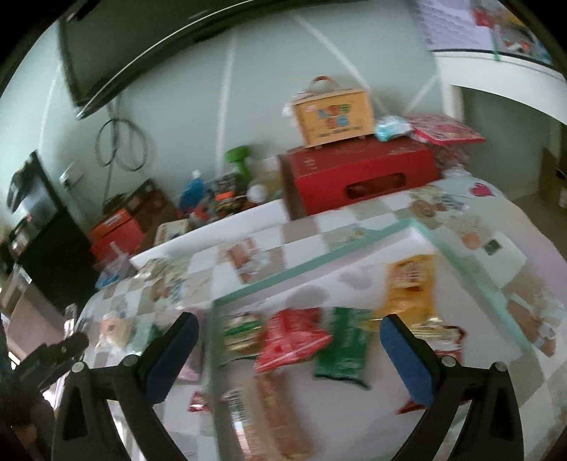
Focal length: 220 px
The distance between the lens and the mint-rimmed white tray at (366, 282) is 24.7 cm.
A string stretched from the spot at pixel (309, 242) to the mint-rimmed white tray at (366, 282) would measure 11.4 cm.
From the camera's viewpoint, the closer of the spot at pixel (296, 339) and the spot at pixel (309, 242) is the spot at pixel (296, 339).
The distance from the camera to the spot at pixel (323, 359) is 17.4 cm.
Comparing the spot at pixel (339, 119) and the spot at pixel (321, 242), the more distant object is the spot at pixel (339, 119).
